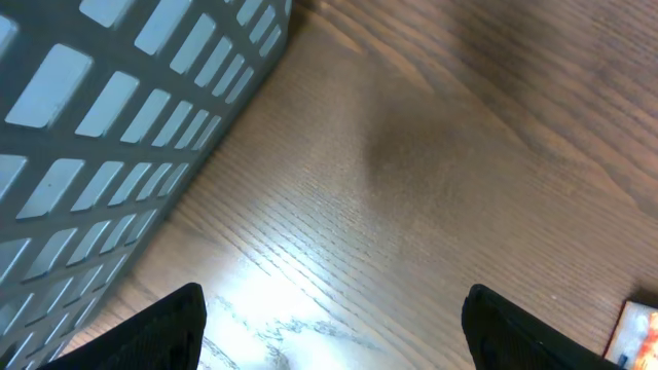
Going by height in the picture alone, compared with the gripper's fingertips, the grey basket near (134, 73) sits higher.
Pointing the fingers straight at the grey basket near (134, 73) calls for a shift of 7.0 cm to the left and 5.6 cm up.
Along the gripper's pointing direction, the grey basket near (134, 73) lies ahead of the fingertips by 5.4 cm.
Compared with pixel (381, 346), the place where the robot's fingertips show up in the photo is higher.
